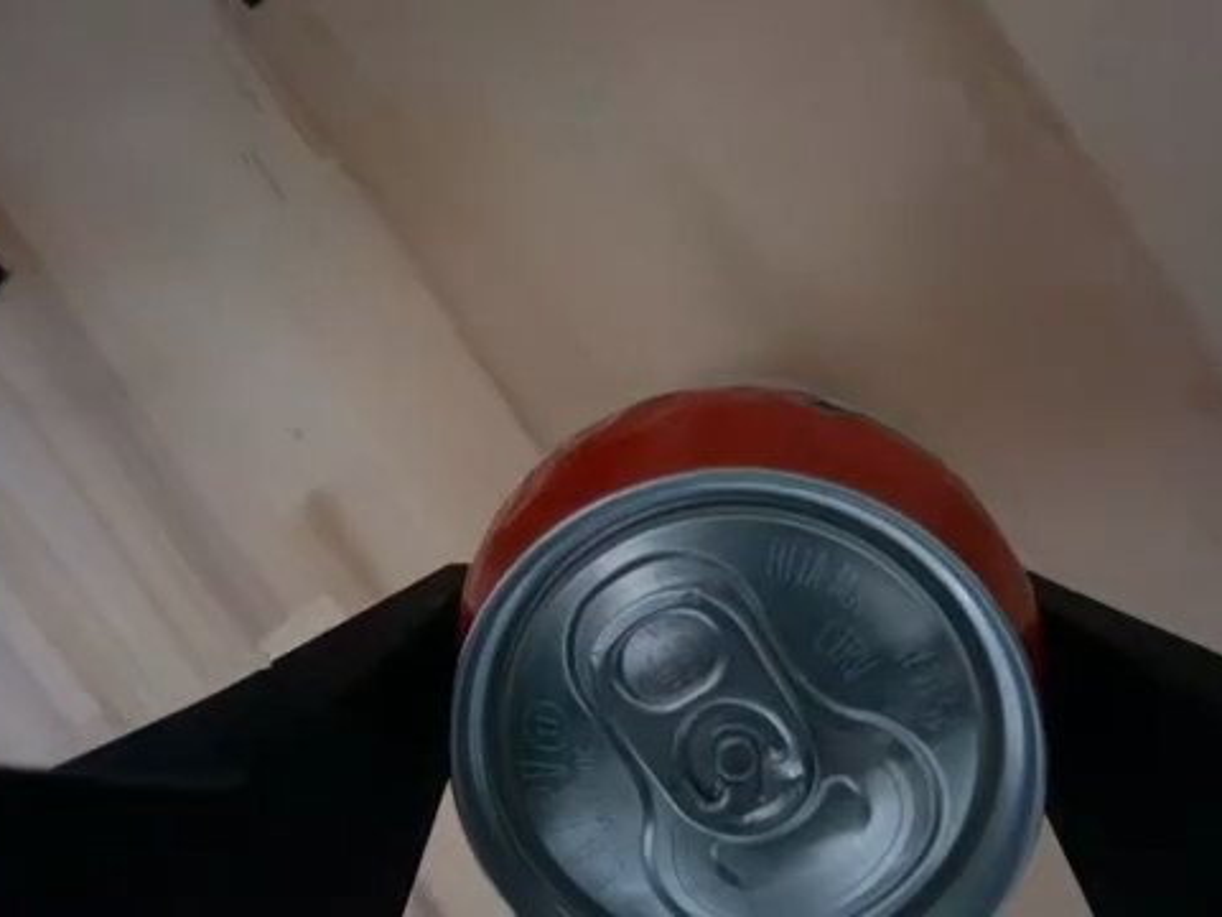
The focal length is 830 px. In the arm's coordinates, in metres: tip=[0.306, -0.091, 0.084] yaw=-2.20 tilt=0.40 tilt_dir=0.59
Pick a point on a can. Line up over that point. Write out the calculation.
Can: pixel (749, 717)
Going straight down, the gripper lands at: (738, 609)
Offset right in the picture: about 0.009 m
Offset up in the picture: about 0.001 m
Picture right, in the arm's axes = (cos(yaw), sin(yaw)) = (cos(-2.20), sin(-2.20)) = (-0.589, -0.808)
Picture up, in the arm's axes = (-sin(yaw), cos(yaw)) = (0.808, -0.589)
Move = offset right * picture right + offset up * picture up = 0.009 * (-0.589, -0.808) + 0.001 * (0.808, -0.589) = (-0.004, -0.008) m
New position = tip + move = (0.306, -0.091) + (-0.004, -0.008) = (0.302, -0.099) m
Distance to move = sqrt((-0.004)^2 + (-0.008)^2) = 0.009 m
Lined up to begin with (within 0.02 m)? 0.009 < 0.02, so yes
